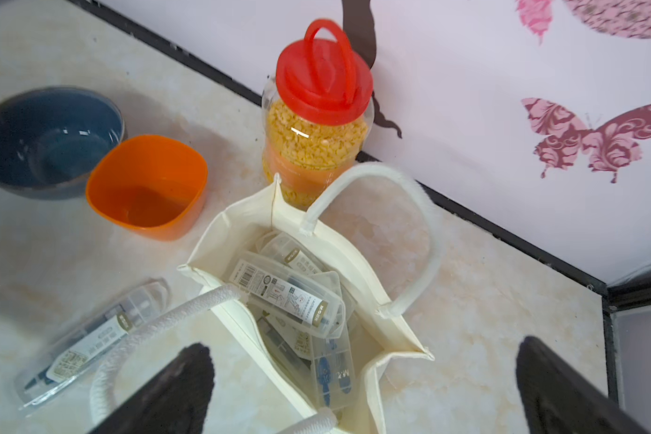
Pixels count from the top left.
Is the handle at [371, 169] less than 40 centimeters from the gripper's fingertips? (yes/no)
yes
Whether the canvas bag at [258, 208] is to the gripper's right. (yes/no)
no
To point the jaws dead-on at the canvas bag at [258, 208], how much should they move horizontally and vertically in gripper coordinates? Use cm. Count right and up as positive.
(-11.5, -8.5)
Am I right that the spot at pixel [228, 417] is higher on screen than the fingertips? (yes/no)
no
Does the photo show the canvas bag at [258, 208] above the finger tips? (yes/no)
yes
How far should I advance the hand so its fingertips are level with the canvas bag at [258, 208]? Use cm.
22.5
